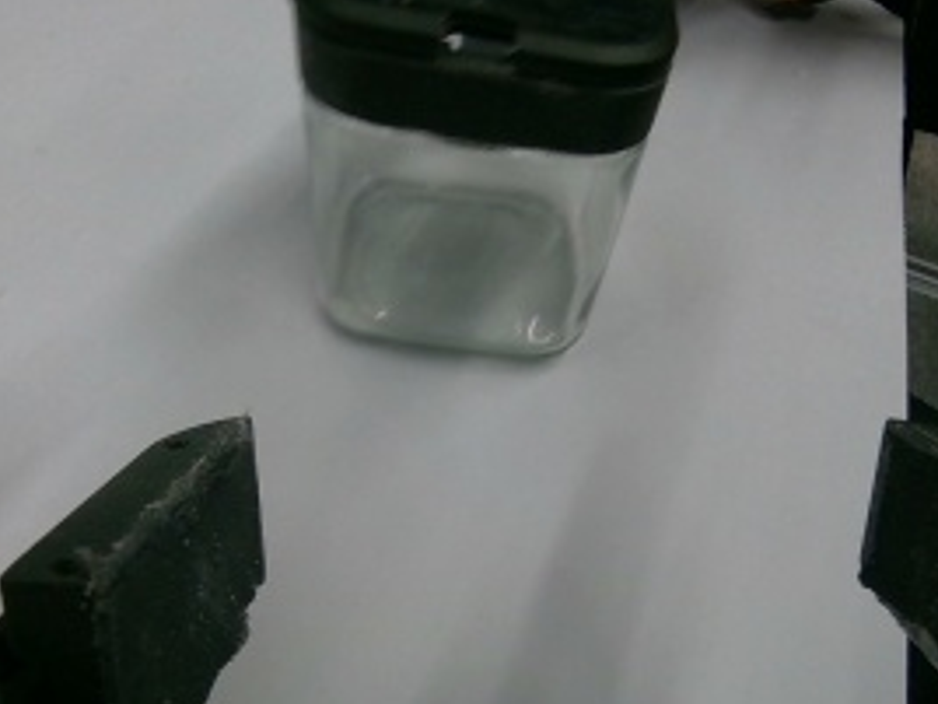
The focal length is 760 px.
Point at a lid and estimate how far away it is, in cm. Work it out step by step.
Location: (495, 68)
Edge pixels: (302, 71), (666, 71)
Span in the image = 666 - 302 = 364 px
Real span ~ 6.9 cm
Distance = focal length * real span / span in the image = 760 * 6.9 / 364 = 14.4 cm
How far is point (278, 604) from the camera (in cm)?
15.6
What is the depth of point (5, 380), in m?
0.180
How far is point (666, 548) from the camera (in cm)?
17.7
